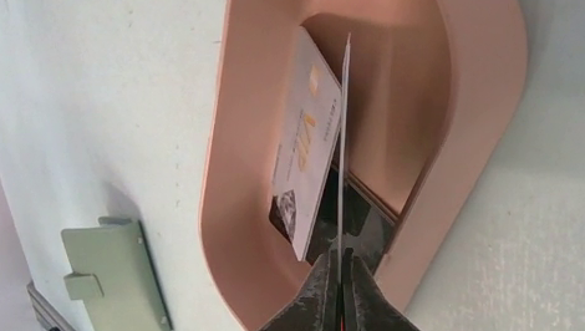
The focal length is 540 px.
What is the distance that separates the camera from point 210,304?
0.39 m

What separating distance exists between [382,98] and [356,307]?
0.12 meters

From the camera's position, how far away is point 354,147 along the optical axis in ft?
0.72

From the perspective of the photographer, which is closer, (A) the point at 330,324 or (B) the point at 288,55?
(A) the point at 330,324

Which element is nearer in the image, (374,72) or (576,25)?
(576,25)

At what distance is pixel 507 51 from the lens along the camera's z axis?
0.14 meters

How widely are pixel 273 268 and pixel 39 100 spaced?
418mm

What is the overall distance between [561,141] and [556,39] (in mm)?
30

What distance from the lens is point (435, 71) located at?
0.596 feet

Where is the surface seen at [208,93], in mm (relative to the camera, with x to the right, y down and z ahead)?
(-46, -40, 313)

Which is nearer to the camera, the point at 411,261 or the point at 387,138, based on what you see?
the point at 411,261

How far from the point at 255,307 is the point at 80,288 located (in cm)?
26.9

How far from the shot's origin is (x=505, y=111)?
0.15 metres

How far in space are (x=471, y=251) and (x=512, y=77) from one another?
2.92 inches

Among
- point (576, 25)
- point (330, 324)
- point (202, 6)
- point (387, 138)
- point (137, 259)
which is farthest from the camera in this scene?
point (137, 259)

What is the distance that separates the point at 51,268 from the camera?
787 millimetres

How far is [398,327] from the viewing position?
89 mm

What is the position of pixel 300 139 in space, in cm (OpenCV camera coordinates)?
(0.4, -1.1, 23.5)

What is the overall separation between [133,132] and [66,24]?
120 mm

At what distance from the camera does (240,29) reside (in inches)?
8.04

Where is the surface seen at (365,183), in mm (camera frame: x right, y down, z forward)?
(30, 8, 220)

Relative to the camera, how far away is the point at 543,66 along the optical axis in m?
0.15

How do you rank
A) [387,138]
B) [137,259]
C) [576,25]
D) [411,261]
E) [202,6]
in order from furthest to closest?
[137,259], [202,6], [387,138], [411,261], [576,25]
